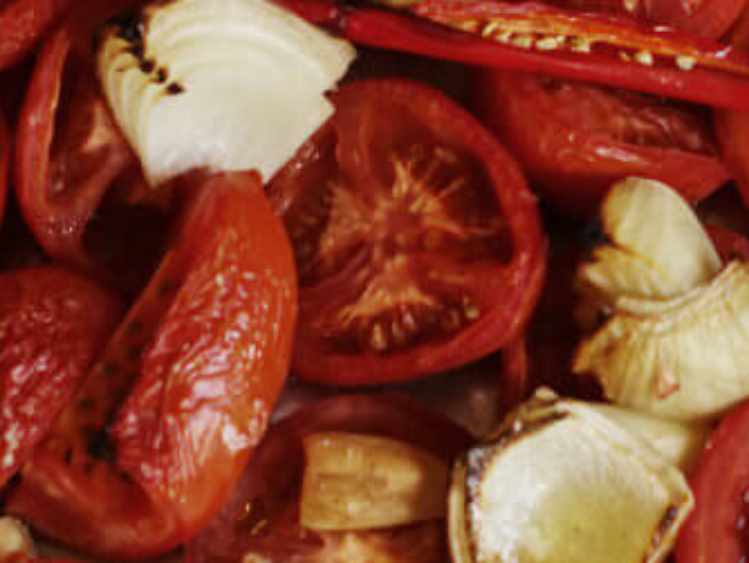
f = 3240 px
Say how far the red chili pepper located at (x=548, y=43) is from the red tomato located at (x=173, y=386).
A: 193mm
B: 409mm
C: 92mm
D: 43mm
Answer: C
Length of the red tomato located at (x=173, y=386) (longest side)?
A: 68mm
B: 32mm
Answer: A
